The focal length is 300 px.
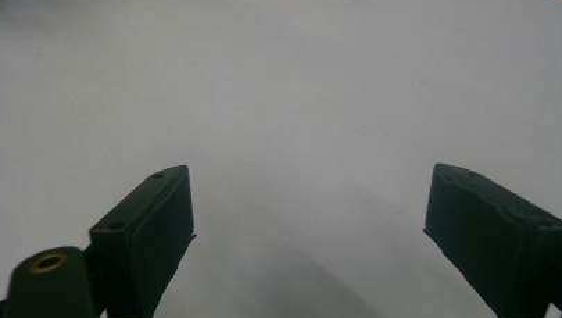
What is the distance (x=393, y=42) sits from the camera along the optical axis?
243 mm

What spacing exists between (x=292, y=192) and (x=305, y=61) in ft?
0.358

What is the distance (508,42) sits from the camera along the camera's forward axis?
257mm

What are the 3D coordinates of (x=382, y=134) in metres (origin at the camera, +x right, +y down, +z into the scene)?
(0.061, -0.015, 0.181)

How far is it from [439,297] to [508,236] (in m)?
0.077

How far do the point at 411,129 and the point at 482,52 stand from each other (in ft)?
0.411

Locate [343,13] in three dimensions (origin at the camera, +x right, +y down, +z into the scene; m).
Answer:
(0.055, -0.128, 0.263)

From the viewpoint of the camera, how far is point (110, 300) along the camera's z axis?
0.216 ft

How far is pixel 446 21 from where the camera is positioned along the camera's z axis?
0.271m

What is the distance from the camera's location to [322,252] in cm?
13.6

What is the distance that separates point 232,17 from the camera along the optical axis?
245mm

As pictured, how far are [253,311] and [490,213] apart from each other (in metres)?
0.092

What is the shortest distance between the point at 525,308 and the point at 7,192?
19.8cm

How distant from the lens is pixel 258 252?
5.28 inches

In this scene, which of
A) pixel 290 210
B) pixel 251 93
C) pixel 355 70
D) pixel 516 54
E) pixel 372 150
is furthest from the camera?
pixel 516 54

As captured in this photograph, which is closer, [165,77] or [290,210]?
[290,210]

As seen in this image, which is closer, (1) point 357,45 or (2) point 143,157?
(2) point 143,157

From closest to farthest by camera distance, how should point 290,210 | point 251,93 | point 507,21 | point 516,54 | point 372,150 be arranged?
point 290,210 < point 372,150 < point 251,93 < point 516,54 < point 507,21

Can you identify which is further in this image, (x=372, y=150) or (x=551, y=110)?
(x=551, y=110)

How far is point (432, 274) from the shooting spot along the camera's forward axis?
0.134 m

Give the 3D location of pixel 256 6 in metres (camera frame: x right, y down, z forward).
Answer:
(-0.021, -0.132, 0.258)

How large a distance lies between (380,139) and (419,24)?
0.150m

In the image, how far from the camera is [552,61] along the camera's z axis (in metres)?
0.244
